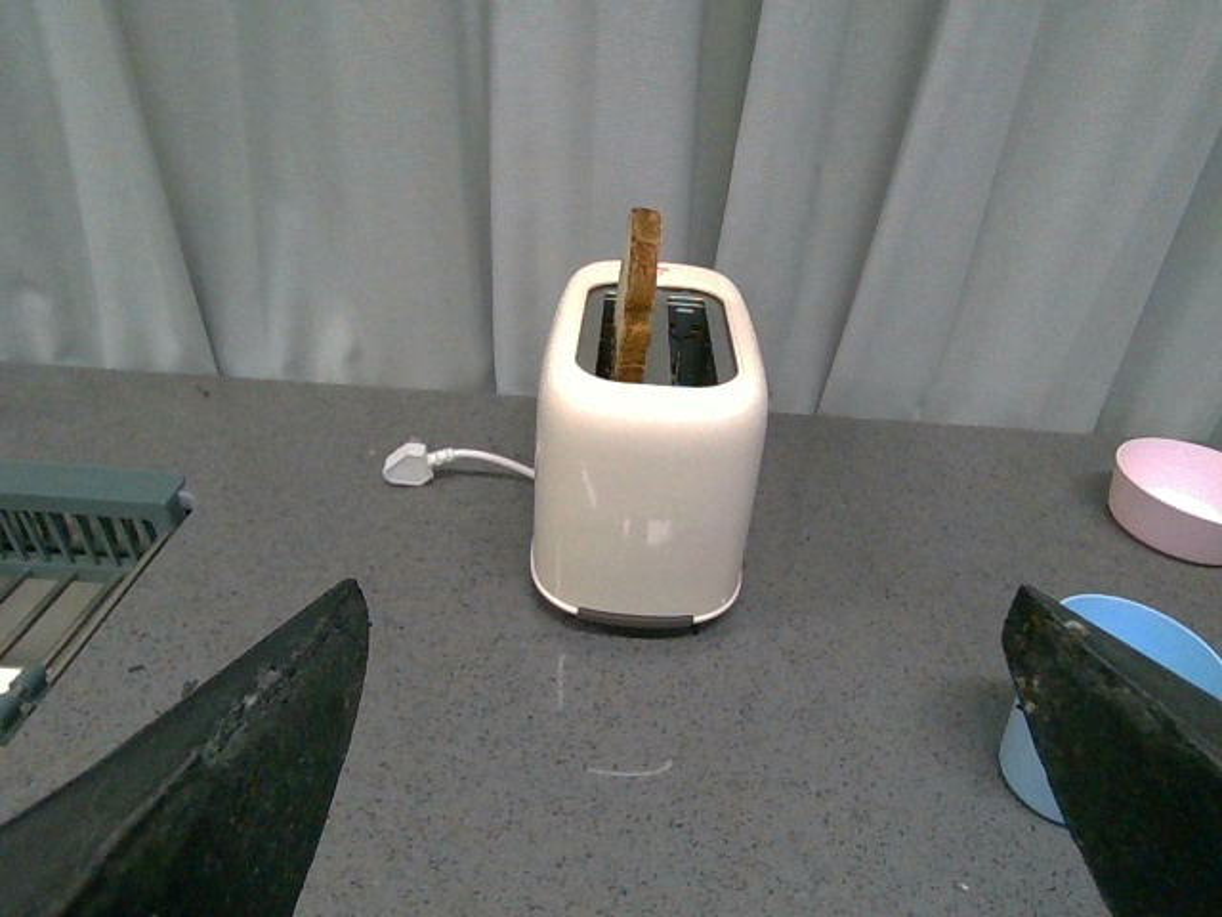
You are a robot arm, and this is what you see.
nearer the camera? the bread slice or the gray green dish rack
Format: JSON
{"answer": "bread slice"}

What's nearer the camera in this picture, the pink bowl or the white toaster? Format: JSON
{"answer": "white toaster"}

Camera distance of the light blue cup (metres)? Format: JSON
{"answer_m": 0.388}

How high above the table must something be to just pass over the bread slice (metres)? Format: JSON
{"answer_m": 0.237}

